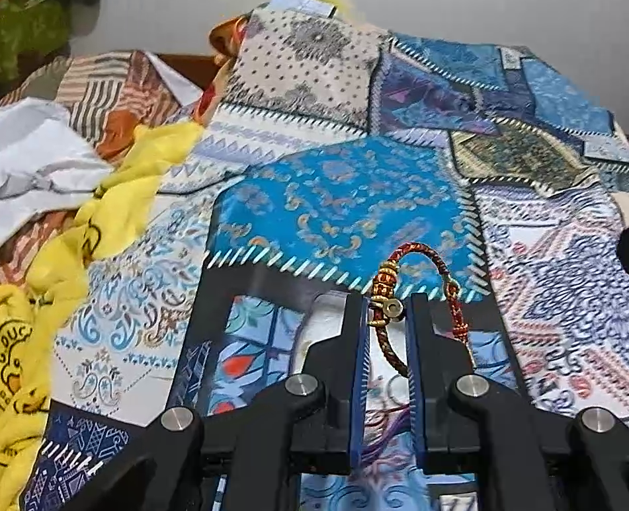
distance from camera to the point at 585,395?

approximately 19.4cm

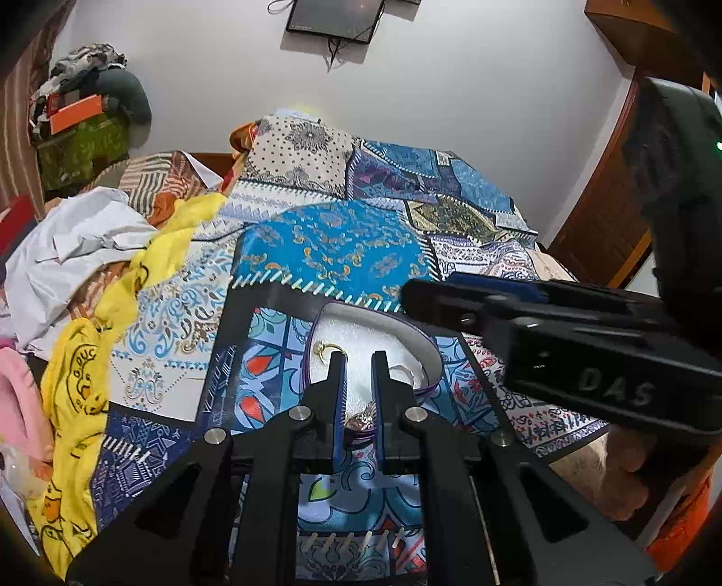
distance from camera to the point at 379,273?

approximately 29.4cm

